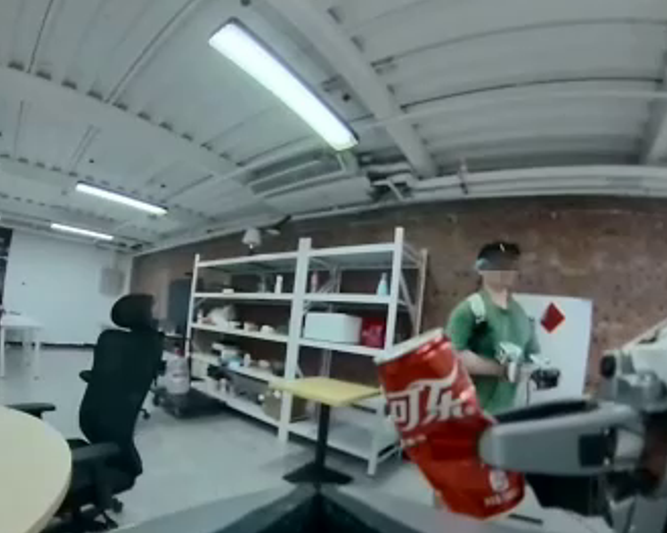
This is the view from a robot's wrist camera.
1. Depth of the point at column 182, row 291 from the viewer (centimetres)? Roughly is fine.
447 centimetres
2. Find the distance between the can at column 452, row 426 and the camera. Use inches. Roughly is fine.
6 inches
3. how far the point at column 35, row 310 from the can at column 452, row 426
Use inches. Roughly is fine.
273 inches
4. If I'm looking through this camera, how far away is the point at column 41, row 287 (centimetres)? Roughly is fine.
433 centimetres
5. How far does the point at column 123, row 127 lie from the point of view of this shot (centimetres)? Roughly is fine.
228 centimetres
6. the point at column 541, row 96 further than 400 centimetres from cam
no
